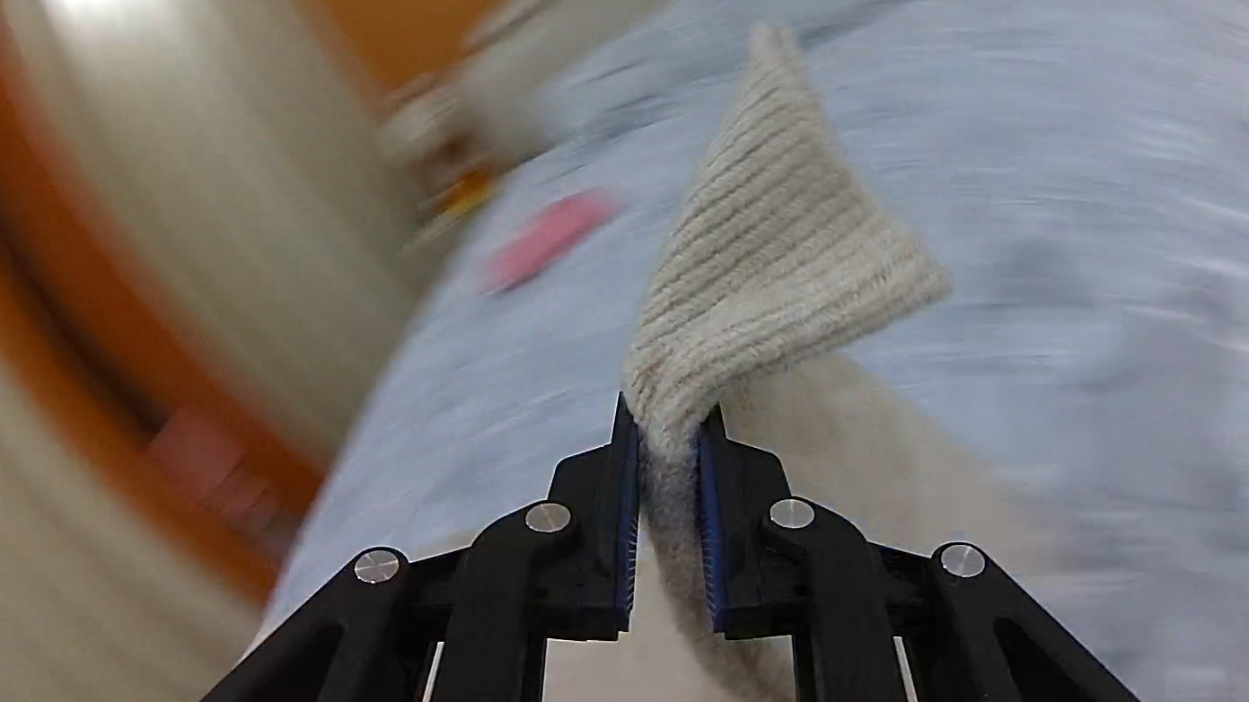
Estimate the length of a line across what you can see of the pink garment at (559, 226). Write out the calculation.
True size: about 25.9 cm
Endpoints: (487, 283), (602, 192)
Size in the image = sqrt((602 - 487)^2 + (283 - 192)^2) = 147 px
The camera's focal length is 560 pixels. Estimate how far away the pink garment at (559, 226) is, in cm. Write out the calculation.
Depth = focal length * true size / size in the image = 560 * 25.9 / 147 = 98.7 cm
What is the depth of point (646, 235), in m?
0.75
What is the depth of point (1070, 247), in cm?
34.3
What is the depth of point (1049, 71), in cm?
51.3
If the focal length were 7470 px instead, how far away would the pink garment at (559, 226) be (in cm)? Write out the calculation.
Depth = focal length * true size / size in the image = 7470 * 25.9 / 147 = 1316.1 cm
